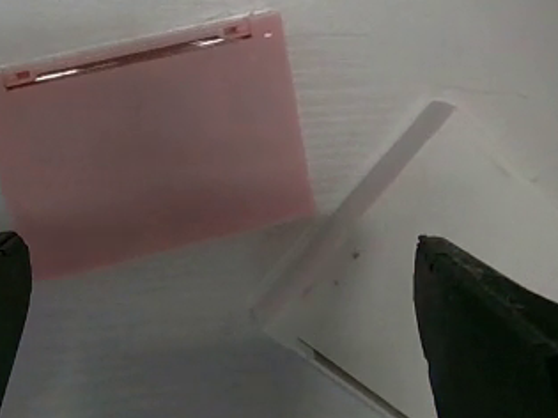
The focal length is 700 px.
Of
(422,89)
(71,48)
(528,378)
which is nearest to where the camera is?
(528,378)

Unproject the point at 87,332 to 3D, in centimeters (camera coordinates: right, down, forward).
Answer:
(-5.1, 3.3, 18.4)

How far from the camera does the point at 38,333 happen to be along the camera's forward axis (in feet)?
0.594

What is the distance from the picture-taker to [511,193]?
0.619ft

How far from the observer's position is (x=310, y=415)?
208 millimetres

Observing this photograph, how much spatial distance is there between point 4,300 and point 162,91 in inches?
2.44

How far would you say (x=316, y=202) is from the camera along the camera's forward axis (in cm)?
18.8

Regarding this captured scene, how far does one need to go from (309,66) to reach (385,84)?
0.069 feet

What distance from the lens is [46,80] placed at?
0.158 metres

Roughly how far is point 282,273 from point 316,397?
41mm

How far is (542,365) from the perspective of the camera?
0.287 ft

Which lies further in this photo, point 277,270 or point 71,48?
point 277,270

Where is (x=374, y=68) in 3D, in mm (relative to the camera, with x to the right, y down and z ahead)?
(25, -36, 180)

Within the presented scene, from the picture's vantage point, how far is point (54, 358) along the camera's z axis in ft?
0.604

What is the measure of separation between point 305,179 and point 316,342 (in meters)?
0.044

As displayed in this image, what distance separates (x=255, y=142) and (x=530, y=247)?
0.082m

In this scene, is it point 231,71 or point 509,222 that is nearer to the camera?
point 231,71

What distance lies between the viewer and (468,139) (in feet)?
0.597

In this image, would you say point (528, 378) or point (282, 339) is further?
point (282, 339)

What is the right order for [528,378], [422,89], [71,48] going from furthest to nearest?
1. [422,89]
2. [71,48]
3. [528,378]

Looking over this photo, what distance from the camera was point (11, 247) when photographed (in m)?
0.138

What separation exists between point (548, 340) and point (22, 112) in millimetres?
123

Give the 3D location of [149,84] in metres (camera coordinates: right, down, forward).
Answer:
(-0.031, -0.030, 0.165)
